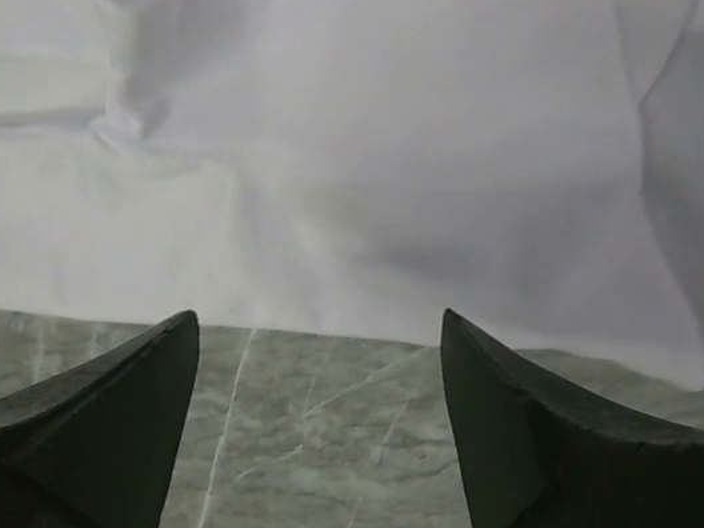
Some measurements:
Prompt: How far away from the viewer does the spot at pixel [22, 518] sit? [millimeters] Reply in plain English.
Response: About 67 millimeters from the camera.

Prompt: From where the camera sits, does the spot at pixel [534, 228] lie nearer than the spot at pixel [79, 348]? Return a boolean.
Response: True

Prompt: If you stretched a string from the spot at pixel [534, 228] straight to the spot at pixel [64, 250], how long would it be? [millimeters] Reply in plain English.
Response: About 204 millimeters apart.

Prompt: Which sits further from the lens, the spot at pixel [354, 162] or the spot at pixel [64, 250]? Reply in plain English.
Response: That's the spot at pixel [64, 250].

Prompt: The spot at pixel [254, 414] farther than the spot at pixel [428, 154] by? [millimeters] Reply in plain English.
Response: It's 59 millimeters deeper.

